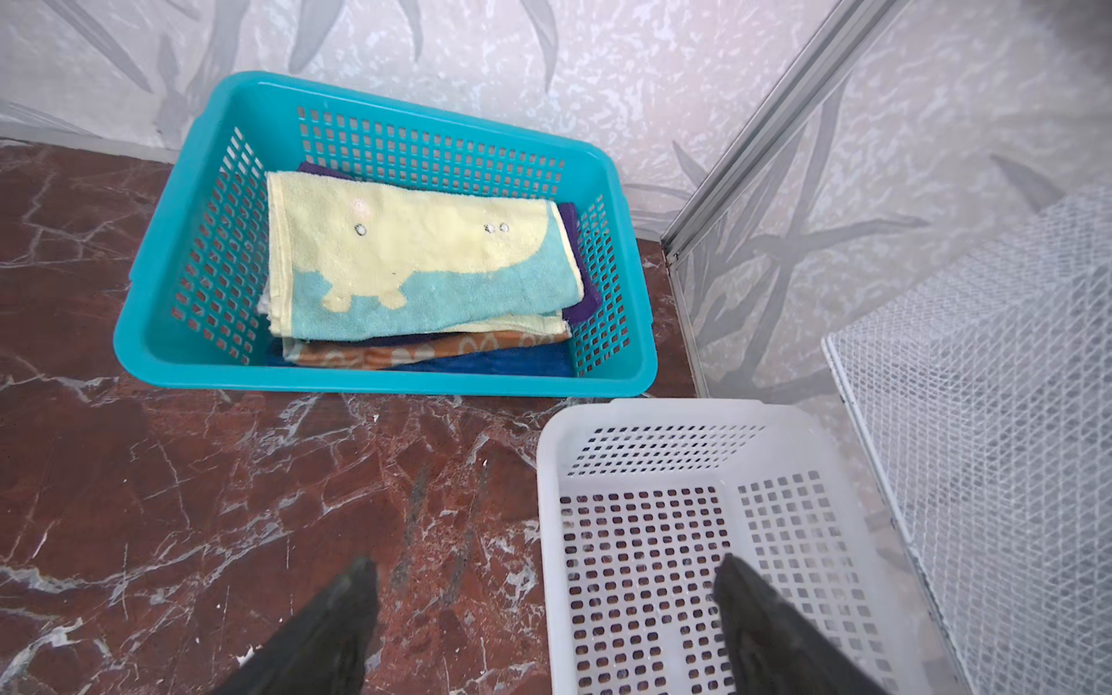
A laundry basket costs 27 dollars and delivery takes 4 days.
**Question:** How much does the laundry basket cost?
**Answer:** The laundry basket costs 27 dollars.

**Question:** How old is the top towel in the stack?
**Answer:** Can't tell from the photo.

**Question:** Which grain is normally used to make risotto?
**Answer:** Short-grain rice, such as arborio

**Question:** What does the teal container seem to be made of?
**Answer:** It seems to be made of plastic.

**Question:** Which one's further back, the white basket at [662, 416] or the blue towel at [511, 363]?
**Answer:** the blue towel

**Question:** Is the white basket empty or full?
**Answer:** It looks empty.

